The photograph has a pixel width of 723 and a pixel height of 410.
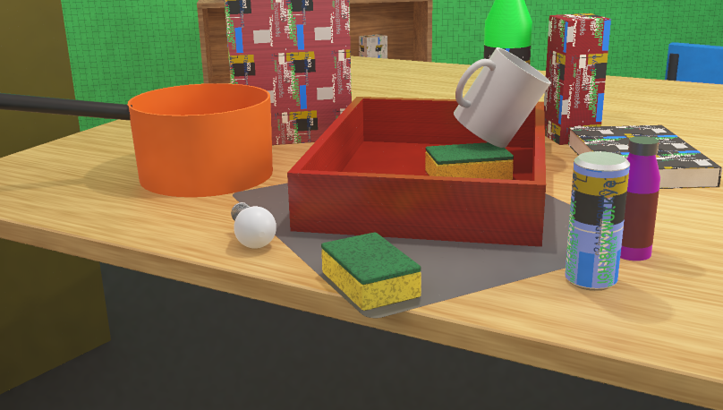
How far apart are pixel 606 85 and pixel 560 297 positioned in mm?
1016

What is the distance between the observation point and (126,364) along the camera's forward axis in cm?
237.7

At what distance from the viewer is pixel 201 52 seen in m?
2.874

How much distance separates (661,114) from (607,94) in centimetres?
17.3

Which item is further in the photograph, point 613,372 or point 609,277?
point 609,277

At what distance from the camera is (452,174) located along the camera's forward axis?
1.116 metres

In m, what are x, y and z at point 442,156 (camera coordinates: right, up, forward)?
(0.113, 0.068, 1.126)

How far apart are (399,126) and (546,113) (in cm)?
24.8

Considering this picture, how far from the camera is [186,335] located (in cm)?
253.4

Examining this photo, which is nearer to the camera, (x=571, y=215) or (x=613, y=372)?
(x=613, y=372)

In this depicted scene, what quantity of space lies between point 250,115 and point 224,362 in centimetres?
142.7

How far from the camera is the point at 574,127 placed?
129.5 centimetres

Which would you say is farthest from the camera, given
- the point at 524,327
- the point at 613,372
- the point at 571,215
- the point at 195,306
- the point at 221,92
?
the point at 195,306

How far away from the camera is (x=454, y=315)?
30.64 inches

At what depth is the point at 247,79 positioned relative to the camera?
1.289 m

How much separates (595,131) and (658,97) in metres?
0.409

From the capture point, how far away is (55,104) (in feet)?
3.575

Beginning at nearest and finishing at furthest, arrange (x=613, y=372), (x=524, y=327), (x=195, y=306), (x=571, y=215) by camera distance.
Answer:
1. (x=613, y=372)
2. (x=524, y=327)
3. (x=571, y=215)
4. (x=195, y=306)

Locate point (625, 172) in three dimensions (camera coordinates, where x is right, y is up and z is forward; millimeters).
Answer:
(255, 32, 780)

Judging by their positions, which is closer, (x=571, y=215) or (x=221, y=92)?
(x=571, y=215)

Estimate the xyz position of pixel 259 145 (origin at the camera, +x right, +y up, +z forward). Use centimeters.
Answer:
(-14.2, 8.3, 113.4)

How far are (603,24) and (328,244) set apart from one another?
652 mm

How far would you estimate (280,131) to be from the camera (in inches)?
52.32
